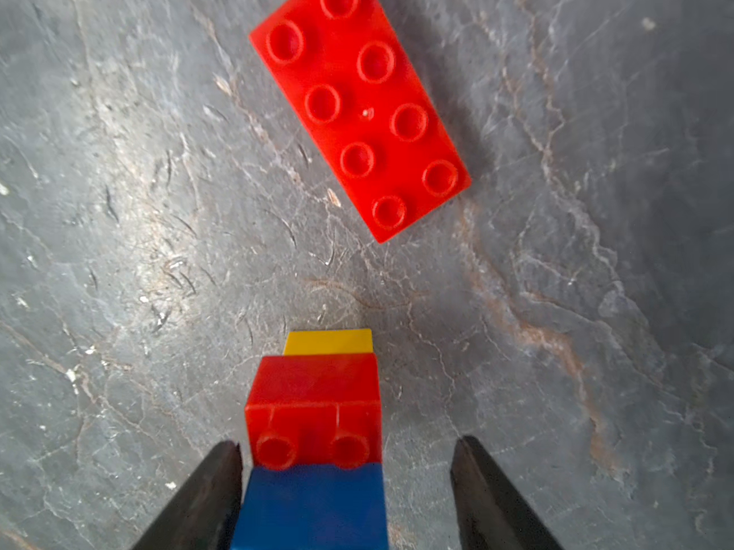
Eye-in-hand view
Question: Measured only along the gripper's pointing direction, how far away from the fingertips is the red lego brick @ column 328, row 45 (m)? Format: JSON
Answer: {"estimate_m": 0.046}

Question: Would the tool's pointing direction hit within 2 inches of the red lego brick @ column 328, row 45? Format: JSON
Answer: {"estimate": false}

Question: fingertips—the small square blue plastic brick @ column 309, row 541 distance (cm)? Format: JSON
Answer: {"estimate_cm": 2.1}

